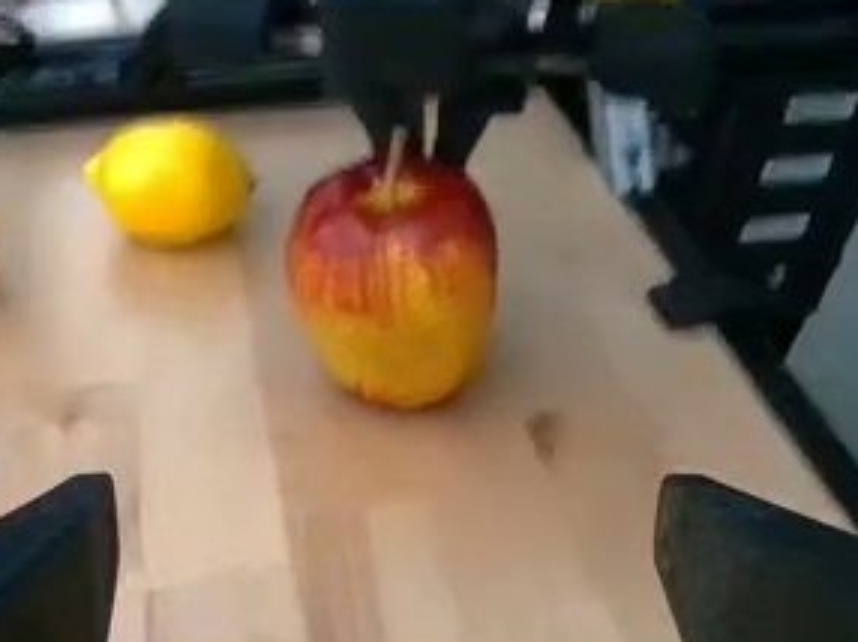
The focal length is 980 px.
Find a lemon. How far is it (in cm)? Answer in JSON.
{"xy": [169, 181], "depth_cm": 41.3}
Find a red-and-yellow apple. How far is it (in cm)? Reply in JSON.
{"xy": [391, 277], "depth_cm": 31.4}
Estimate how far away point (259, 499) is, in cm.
33.1
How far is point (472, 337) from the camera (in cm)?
33.2
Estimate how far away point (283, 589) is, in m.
0.304
